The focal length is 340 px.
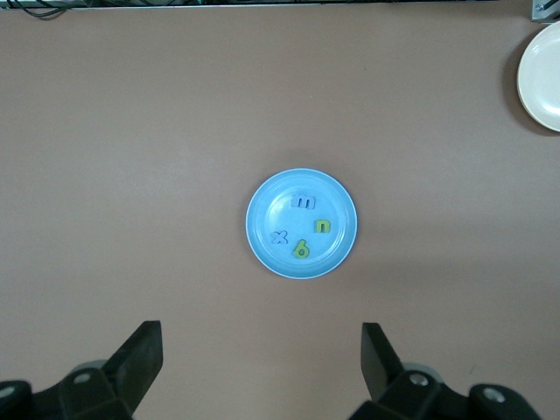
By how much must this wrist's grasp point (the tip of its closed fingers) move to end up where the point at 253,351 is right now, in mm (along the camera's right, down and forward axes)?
(-46, 201, 483)

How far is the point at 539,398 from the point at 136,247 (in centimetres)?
82.1

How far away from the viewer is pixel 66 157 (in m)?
0.637

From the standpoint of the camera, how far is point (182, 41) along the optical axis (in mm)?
626

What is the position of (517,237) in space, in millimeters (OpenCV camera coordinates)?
(442, 45, 633)

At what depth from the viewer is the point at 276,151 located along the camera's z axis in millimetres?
632

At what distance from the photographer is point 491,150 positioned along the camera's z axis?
627 millimetres

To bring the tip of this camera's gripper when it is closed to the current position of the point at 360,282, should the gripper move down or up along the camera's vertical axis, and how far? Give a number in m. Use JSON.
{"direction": "down", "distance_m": 0.067}

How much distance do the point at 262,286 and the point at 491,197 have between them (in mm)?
460

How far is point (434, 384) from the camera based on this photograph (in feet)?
0.337

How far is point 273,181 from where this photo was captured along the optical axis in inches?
24.21

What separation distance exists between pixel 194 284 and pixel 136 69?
1.374ft

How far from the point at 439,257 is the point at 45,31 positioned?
0.852 meters

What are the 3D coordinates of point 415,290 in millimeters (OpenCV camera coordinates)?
(250, 144, 639)

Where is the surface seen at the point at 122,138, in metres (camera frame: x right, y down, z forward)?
(-0.302, -0.141, 0.635)

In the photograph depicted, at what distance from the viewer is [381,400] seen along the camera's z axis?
9.3 centimetres

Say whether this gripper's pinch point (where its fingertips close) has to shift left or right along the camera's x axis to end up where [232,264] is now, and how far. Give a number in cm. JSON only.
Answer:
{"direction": "left", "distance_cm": 8.5}

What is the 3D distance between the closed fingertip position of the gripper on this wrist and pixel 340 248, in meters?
0.473

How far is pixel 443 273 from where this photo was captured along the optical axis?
63.7cm

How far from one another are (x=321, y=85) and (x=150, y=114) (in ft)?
1.059

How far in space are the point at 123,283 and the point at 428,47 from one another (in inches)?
28.49

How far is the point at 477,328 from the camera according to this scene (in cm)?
64.0
